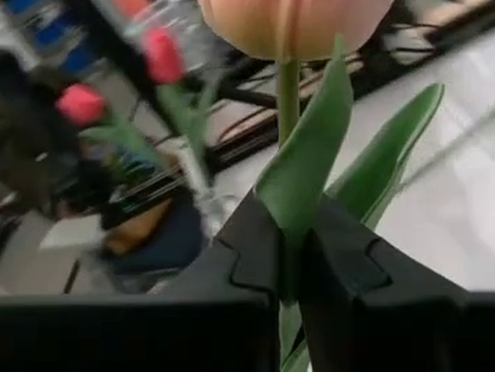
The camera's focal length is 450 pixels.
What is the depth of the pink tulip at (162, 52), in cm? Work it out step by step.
Real span ≈ 5.8 cm
Opposite edges: (158, 30), (169, 84)
Span in pixels = sqrt((169 - 158)^2 + (84 - 30)^2) = 55 px
Distance = focal length * real span / span in pixels = 450 * 5.8 / 55 = 47.5 cm
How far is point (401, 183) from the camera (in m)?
0.594
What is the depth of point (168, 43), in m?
0.474
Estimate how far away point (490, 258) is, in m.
0.446
